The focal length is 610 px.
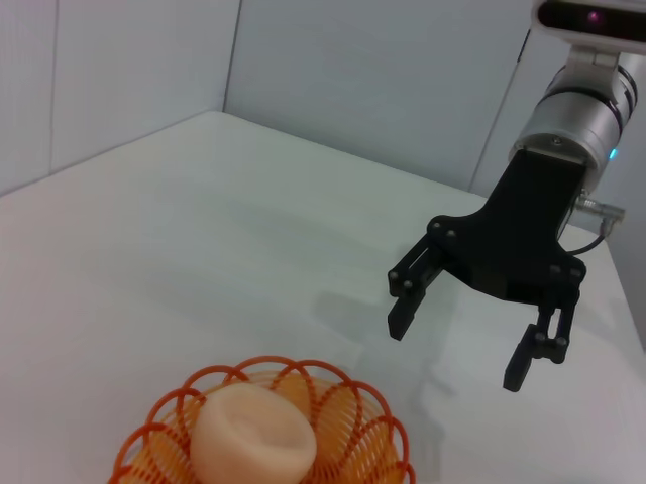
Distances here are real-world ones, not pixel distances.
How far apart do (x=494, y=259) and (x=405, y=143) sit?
0.554 m

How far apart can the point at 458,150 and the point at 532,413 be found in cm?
48.8

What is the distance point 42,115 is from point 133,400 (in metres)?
0.309

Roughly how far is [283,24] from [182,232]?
0.432m

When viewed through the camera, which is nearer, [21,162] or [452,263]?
[452,263]

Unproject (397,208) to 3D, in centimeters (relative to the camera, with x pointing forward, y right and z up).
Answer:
(75.3, 9.9, 4.5)

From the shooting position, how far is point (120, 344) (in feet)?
1.360

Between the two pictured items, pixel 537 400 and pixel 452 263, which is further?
pixel 537 400

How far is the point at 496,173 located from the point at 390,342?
458 millimetres

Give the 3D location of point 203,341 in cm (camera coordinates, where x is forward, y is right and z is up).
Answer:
(43.8, -8.0, -6.9)

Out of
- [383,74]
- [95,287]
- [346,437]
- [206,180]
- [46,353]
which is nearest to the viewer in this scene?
[346,437]

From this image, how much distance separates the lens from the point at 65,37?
1.797 ft

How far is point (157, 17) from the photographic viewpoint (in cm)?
68.0

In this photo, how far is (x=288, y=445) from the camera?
0.936 feet

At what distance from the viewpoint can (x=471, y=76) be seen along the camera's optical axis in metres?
0.829

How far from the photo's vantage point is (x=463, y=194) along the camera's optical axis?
86.0 cm

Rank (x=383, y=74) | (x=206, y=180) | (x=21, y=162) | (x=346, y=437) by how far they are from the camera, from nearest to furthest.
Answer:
(x=346, y=437) < (x=21, y=162) < (x=206, y=180) < (x=383, y=74)

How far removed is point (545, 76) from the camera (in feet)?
2.644

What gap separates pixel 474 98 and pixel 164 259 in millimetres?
515

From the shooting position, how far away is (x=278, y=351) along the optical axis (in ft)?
1.473

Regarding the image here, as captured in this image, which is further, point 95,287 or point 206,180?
point 206,180

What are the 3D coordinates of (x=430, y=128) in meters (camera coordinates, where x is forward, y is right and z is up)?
(0.871, 0.161, 0.164)

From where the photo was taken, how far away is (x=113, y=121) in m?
0.666
